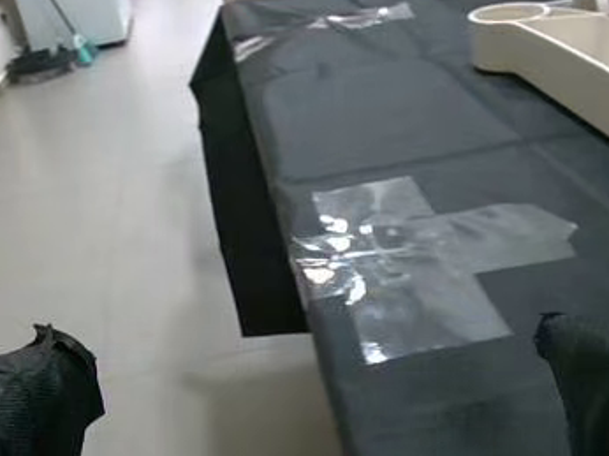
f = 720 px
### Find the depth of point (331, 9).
80.1 cm

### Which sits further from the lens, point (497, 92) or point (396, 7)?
Point (396, 7)

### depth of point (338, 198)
40.5 cm

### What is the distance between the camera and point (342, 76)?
59.1 cm

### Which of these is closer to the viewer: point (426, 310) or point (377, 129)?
Point (426, 310)

